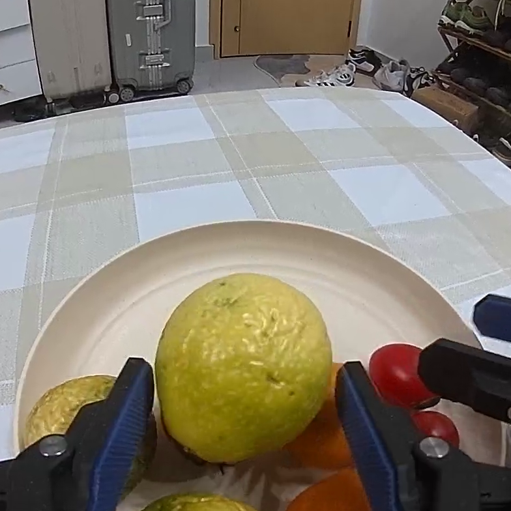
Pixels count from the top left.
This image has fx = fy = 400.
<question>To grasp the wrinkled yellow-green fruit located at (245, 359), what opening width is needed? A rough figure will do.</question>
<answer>approximately 5 centimeters</answer>
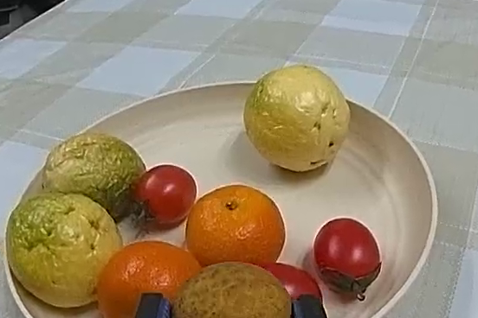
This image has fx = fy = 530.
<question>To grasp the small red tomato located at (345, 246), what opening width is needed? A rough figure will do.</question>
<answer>approximately 3 centimeters</answer>
